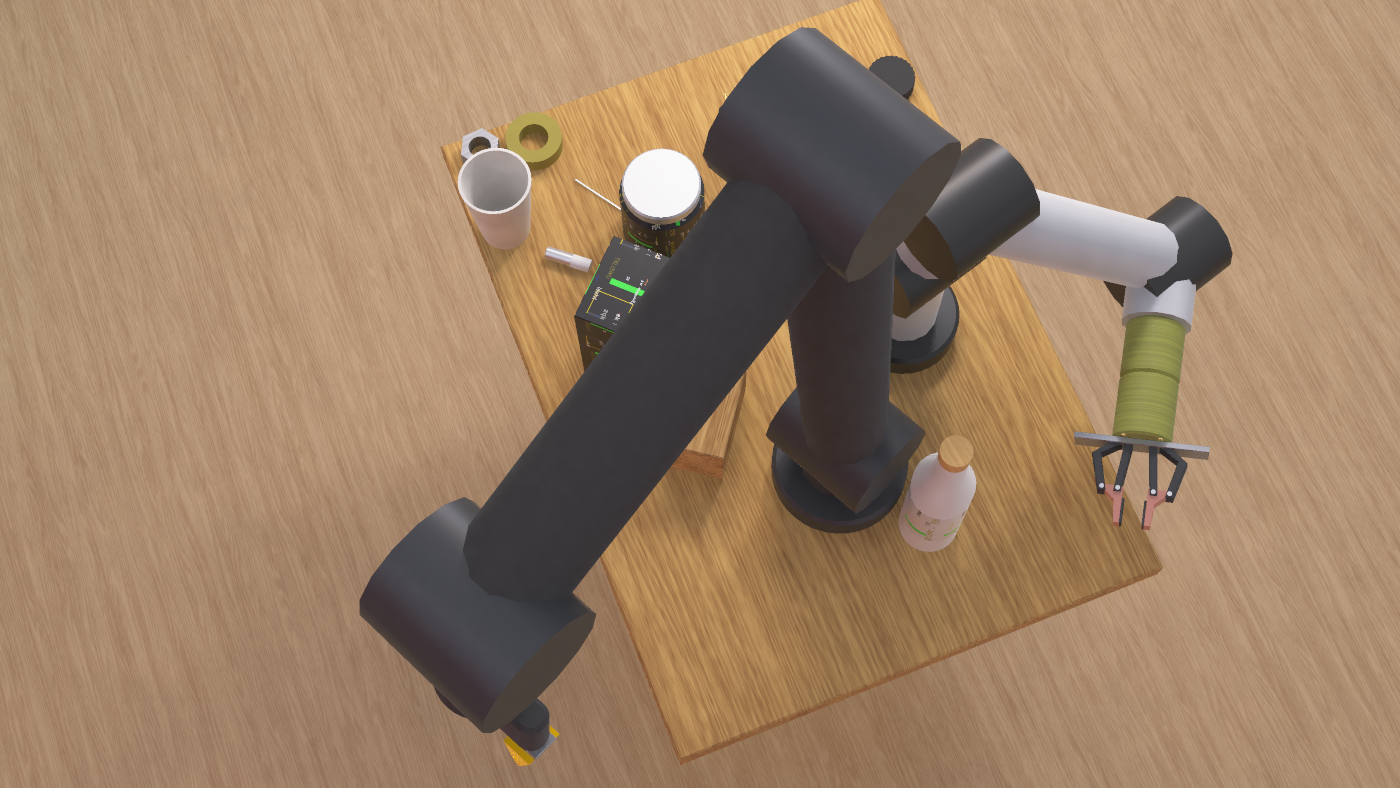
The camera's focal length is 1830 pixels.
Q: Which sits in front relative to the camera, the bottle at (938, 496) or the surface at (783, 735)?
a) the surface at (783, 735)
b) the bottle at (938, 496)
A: b
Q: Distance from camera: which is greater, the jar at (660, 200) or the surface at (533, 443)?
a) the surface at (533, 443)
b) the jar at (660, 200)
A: b
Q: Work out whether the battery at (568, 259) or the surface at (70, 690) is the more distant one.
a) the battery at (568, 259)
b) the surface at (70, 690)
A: b
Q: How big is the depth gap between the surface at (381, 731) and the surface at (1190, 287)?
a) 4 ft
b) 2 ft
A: b
